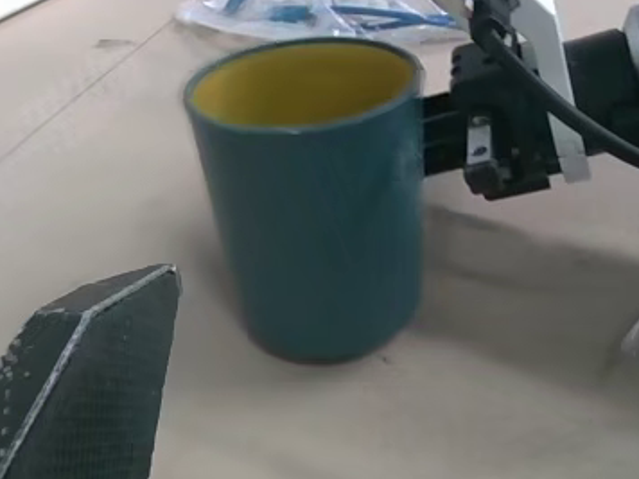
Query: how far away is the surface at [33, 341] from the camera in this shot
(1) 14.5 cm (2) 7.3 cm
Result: (2)
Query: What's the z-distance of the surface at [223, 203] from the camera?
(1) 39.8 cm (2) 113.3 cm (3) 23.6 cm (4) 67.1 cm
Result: (3)
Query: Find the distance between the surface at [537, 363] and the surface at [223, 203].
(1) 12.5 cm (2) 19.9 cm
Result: (1)
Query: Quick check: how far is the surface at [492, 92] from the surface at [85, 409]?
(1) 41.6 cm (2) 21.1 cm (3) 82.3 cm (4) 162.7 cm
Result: (2)
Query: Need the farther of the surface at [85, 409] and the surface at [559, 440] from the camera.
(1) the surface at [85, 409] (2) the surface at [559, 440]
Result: (2)
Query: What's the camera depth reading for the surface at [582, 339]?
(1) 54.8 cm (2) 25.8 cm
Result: (2)
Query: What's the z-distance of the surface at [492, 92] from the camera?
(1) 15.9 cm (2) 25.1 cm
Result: (2)
